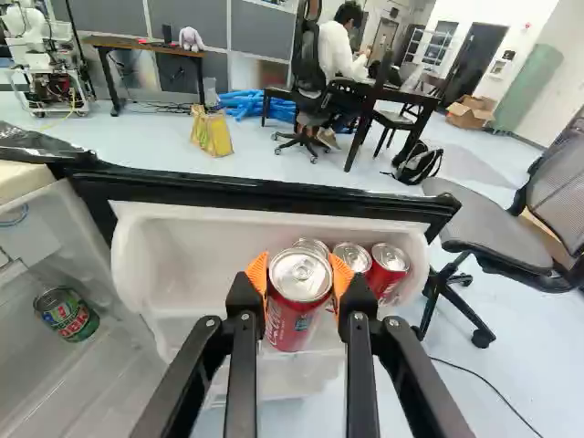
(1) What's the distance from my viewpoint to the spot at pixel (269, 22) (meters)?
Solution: about 2.730 meters
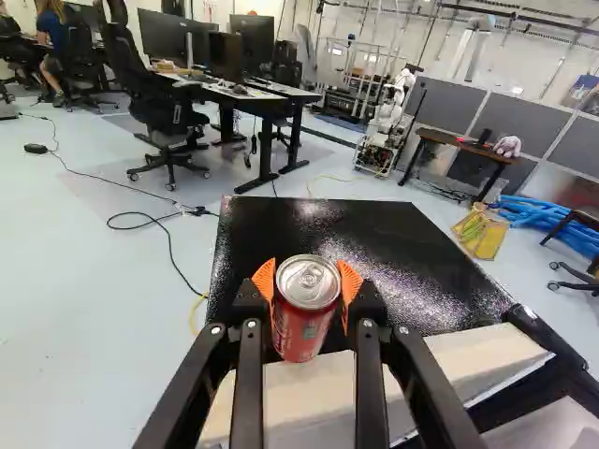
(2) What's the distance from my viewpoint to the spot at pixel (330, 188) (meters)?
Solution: about 2.484 meters
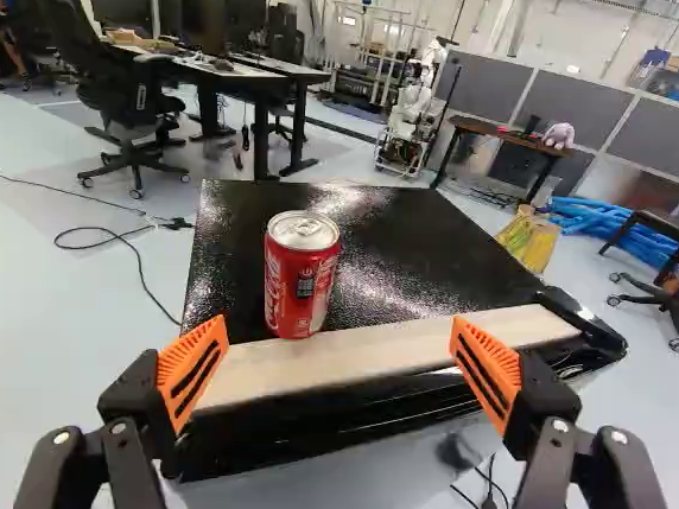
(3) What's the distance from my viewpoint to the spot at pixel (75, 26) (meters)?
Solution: about 1.273 meters
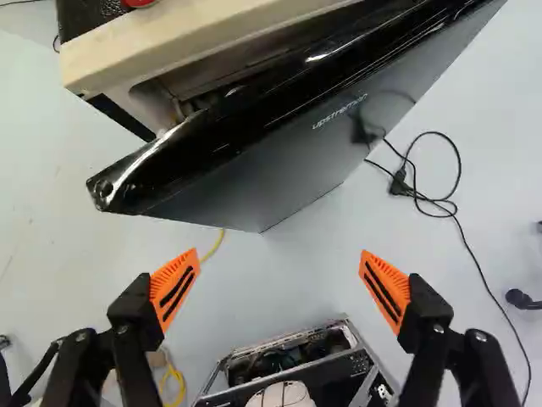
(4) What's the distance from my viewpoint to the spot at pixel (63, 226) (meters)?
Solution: about 0.987 meters
